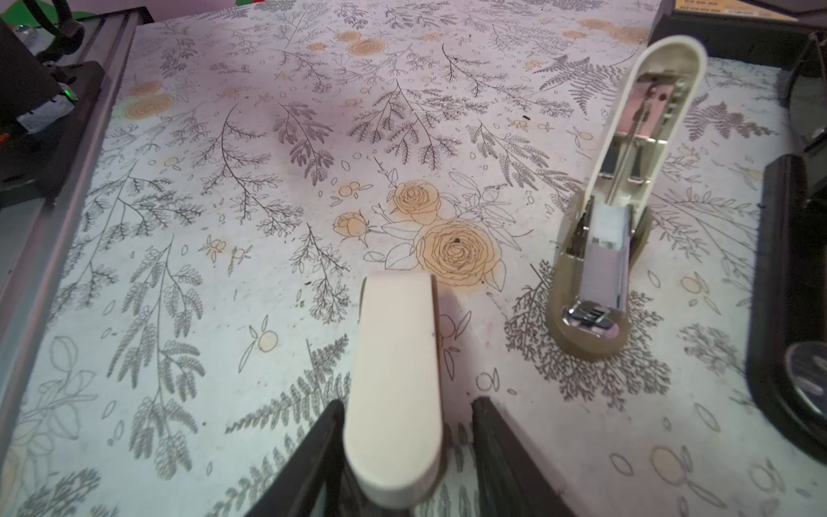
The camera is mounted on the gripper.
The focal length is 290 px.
> Gripper-to-small beige stapler at pixel column 617, row 200 alignment offset, please. I need it in centimeters. Number only. Use signs: + is right and down.
[9.1, -5.0]
> fingertips to the small beige stapler at pixel column 617, row 200, forward component along the approach axis only? I need it in centimeters. Number only.
5.6
